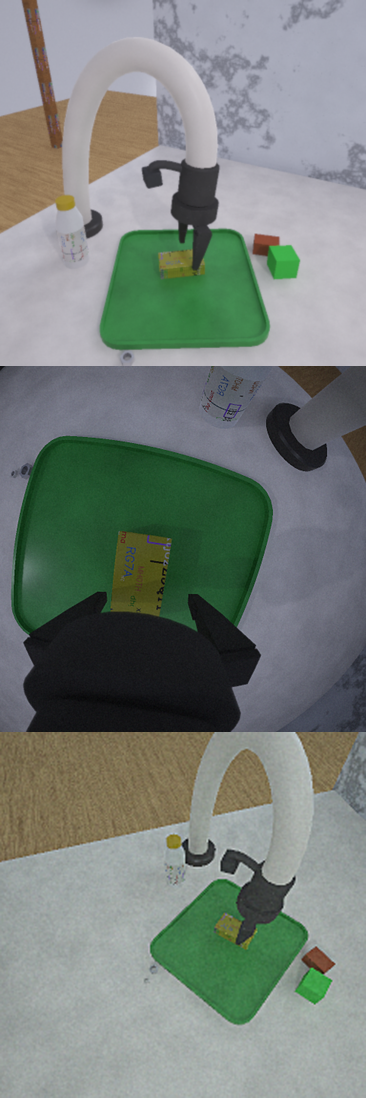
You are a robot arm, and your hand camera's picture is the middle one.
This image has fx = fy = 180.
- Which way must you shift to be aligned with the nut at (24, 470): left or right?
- left
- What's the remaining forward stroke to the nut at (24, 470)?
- Approximately 4 cm.
